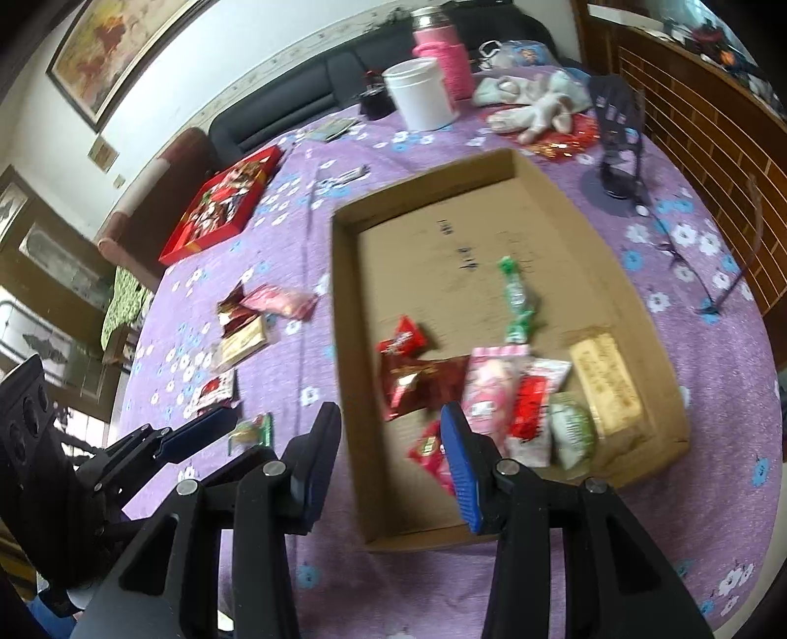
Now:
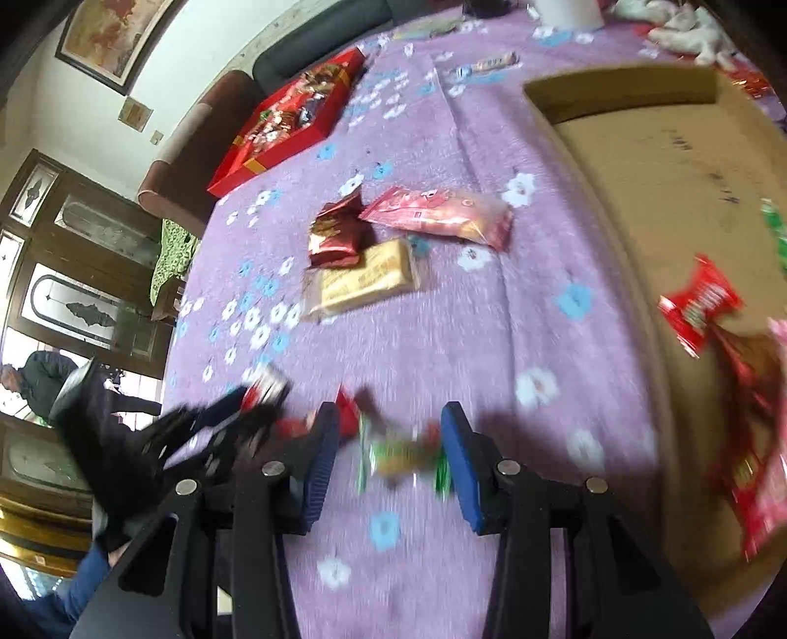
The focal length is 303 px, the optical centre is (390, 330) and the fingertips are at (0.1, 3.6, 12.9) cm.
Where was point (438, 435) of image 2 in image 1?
[262, 420]
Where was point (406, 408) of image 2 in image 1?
[253, 410]
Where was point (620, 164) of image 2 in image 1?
[388, 259]
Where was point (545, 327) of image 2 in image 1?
[317, 364]
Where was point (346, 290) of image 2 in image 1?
[233, 346]
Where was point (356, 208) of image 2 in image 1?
[240, 297]
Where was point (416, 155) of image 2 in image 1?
[282, 257]
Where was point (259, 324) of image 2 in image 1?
[188, 365]
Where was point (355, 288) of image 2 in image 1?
[239, 348]
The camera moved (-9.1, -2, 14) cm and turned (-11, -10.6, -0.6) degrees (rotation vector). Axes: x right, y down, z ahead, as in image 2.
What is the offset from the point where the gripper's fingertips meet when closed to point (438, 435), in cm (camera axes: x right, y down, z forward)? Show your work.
Match in image 1: (262, 420)
Lens distortion: too large to triangulate
Depth ≈ 14.7 cm
Right of the camera ≈ 2.4 cm
Down from the camera ≈ 5.4 cm
From the fingertips = (right, down, depth) - fingertips = (2.4, 5.4, 14.7) - (0.1, 3.6, 12.9) = (2.3, 1.8, 1.8) cm
Between the fingers? no
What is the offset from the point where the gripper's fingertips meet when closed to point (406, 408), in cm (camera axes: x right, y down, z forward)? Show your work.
Match in image 1: (253, 410)
Lens distortion: too large to triangulate
Depth ≈ 16.2 cm
Right of the camera = (x - centre x) × depth / focal length = (406 - 390) × 16.2 / 303 = 0.9 cm
Down from the camera = (y - centre y) × depth / focal length = (408 - 330) × 16.2 / 303 = 4.2 cm
From the fingertips = (right, down, depth) - fingertips = (0.9, 4.2, 16.2) - (0.1, 3.6, 12.9) = (0.8, 0.6, 3.3) cm
Between the fingers? no
